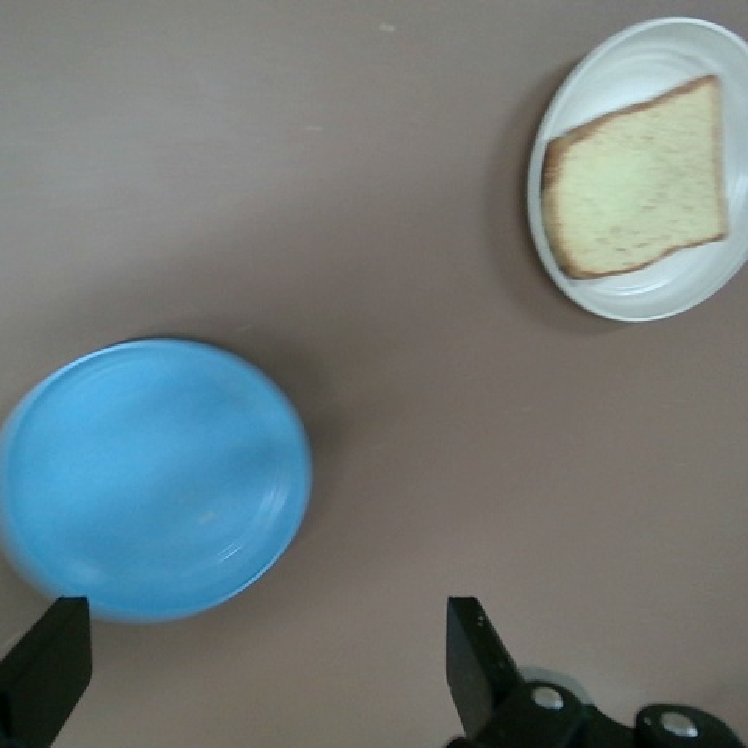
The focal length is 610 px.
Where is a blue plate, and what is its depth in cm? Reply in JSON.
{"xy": [150, 471], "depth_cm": 41.0}
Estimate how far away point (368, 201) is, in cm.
40.1
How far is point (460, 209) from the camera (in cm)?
41.6
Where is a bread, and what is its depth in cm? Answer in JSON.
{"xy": [635, 194], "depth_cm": 42.3}
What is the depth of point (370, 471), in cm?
45.7
